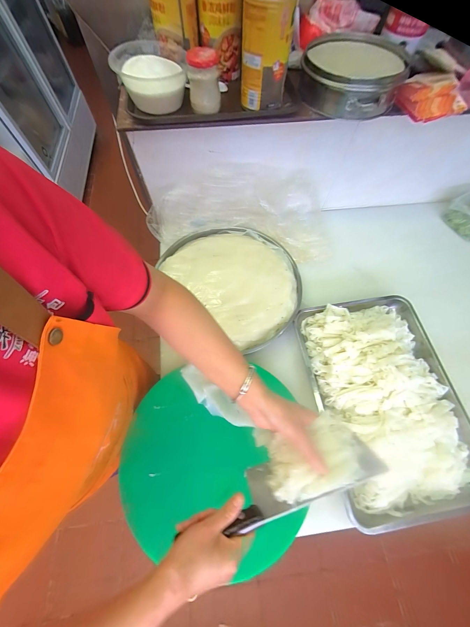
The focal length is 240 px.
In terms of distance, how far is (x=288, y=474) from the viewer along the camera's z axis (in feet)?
1.122

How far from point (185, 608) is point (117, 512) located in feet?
1.548

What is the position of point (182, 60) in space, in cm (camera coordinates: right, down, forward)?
(-11.1, -53.7, 50.4)

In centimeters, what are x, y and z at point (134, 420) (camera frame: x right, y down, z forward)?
(-22.9, 24.5, 54.3)

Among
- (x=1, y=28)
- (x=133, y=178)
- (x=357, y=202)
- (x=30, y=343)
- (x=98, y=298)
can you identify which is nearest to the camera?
(x=30, y=343)

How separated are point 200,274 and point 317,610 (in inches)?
56.09

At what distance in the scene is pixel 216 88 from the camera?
47.3 centimetres

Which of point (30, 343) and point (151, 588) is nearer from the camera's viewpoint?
point (30, 343)

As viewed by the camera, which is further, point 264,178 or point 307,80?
point 264,178

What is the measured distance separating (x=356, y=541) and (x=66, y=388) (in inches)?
57.52

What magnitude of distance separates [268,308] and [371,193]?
574 millimetres

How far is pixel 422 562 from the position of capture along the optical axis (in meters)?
0.983

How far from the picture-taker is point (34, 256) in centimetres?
17.8

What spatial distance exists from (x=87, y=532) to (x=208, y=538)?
1.226m

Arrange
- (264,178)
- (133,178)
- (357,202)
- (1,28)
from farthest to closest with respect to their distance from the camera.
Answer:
(1,28)
(133,178)
(357,202)
(264,178)

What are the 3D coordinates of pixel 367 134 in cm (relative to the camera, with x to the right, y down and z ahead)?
(33.1, -44.7, 59.3)

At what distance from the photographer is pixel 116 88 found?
0.606 m

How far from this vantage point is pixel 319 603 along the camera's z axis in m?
0.980

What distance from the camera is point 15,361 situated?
0.178m

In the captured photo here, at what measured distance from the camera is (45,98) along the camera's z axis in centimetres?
147.9

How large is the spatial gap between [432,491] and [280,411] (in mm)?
441

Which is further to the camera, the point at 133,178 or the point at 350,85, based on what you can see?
the point at 133,178

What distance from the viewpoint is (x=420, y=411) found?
0.533 metres
